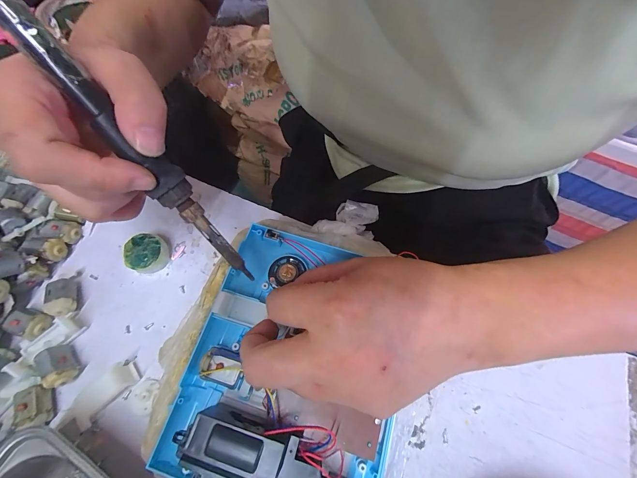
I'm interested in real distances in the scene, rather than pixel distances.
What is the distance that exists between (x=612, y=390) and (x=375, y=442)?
198mm

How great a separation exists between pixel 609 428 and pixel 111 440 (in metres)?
0.361

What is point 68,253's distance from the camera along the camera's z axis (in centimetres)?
25.7

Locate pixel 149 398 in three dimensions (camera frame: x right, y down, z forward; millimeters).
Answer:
(-123, 116, 210)

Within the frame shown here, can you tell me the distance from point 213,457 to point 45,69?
7.91 inches

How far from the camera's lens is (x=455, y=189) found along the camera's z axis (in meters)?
0.311

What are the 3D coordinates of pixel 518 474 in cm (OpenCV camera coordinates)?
(14.0, 16.4, 20.1)

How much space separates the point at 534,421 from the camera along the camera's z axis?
8.43 inches

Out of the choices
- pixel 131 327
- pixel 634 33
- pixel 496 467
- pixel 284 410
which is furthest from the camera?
pixel 131 327

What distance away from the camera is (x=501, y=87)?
0.528 ft

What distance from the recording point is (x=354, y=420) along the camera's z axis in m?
0.178

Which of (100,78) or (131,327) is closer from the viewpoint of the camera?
(100,78)

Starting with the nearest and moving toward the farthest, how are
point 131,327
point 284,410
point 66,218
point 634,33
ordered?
1. point 634,33
2. point 284,410
3. point 131,327
4. point 66,218

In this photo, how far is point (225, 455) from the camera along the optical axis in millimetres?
146

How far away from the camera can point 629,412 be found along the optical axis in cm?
21.6

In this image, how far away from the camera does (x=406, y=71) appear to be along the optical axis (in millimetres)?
178

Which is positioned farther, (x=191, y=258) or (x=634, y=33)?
(x=191, y=258)

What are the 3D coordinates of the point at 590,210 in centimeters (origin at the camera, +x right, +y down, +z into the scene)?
(50.0, -5.2, 52.8)

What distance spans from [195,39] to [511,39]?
0.961 feet

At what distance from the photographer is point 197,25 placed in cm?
29.9

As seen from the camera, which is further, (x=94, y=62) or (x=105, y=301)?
(x=105, y=301)

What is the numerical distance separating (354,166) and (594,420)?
11.74 inches

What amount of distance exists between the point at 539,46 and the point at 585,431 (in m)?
0.261
